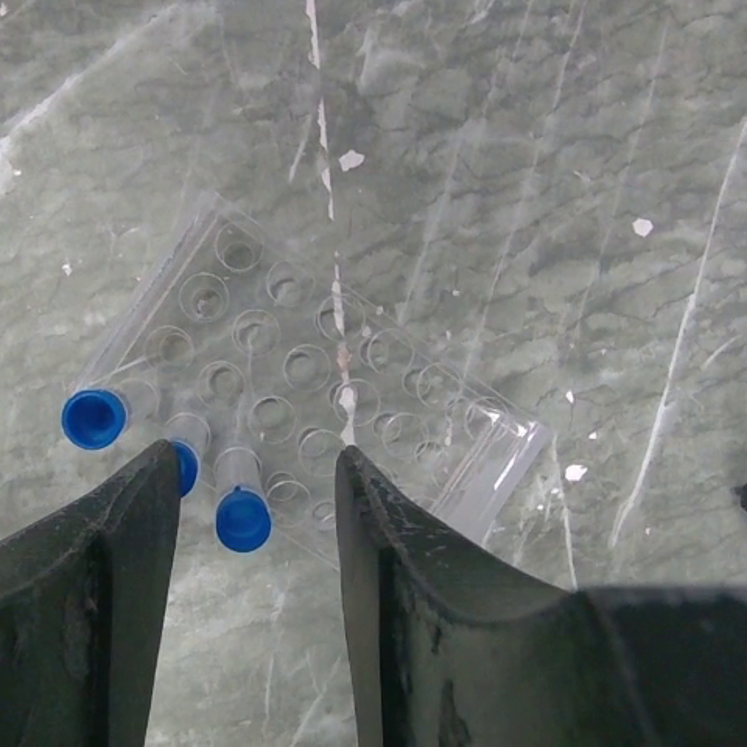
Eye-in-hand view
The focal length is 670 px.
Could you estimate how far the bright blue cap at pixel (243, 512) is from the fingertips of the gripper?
0.02 m
